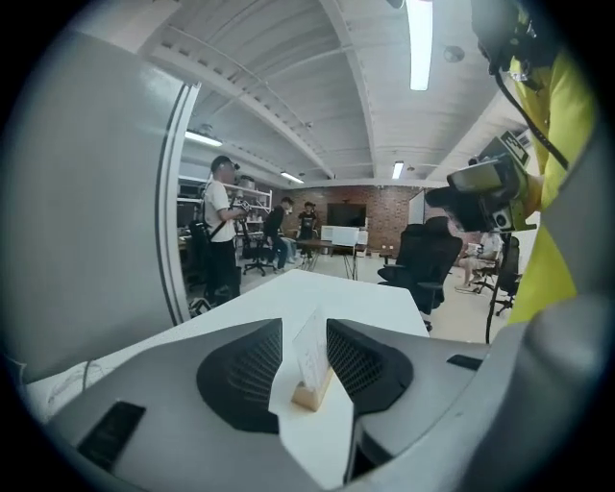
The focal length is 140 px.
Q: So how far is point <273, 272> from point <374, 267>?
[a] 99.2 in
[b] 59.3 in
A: a
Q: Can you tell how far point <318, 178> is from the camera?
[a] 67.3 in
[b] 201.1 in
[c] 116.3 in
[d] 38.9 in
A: b
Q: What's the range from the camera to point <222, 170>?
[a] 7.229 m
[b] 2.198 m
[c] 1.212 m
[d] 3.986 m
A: c
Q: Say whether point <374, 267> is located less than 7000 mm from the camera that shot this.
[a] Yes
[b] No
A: a
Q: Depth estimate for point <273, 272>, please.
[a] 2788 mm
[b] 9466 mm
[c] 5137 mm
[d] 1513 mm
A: a
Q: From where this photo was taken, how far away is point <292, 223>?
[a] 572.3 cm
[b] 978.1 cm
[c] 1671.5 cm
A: a
